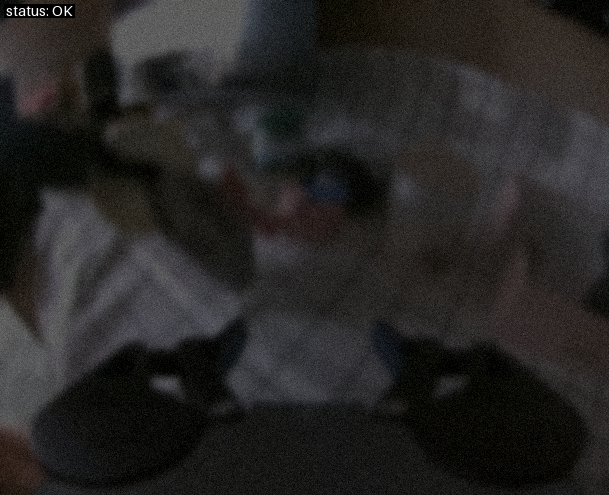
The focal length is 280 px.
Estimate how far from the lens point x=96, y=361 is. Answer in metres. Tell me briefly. 0.191 m.
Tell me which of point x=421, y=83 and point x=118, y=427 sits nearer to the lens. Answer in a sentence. That would be point x=118, y=427.
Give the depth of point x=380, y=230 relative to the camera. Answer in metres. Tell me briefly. 0.295 m from the camera.
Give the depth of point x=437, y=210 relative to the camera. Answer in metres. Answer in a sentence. Point x=437, y=210 sits about 0.184 m away.
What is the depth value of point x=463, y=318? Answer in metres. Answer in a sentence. I'd say 0.214 m.
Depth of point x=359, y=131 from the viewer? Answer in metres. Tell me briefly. 0.386 m or so.
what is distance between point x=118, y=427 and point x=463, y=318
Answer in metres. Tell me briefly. About 0.245 m, straight-line.
